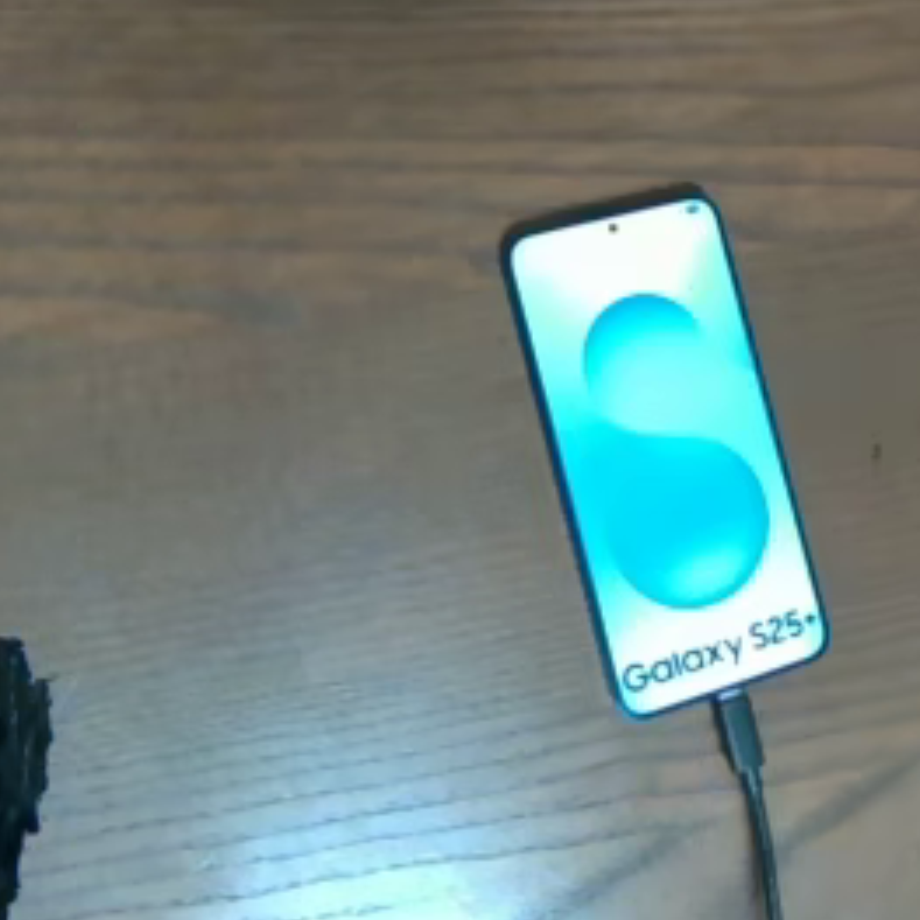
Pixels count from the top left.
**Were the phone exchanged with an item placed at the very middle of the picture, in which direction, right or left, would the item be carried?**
right

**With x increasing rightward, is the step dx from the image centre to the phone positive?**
yes

